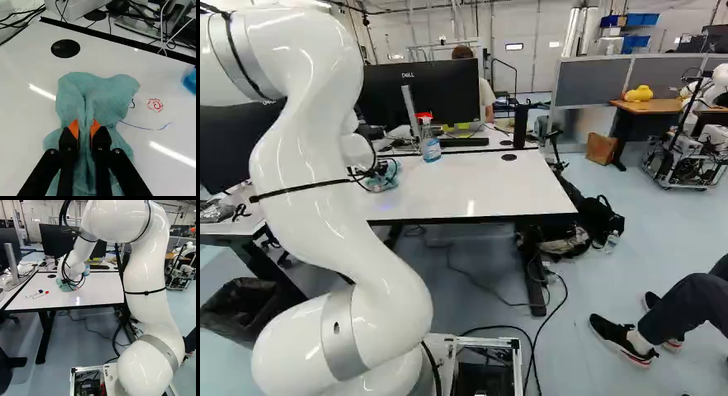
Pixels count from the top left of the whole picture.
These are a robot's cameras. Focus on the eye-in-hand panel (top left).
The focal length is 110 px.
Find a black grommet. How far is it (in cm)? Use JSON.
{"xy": [65, 49], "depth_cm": 33.5}
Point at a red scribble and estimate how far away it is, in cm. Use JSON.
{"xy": [155, 104], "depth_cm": 24.7}
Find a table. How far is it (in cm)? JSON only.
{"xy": [19, 114], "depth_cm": 23.5}
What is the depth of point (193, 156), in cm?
19.6
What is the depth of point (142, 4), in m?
0.44
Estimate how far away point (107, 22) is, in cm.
40.0
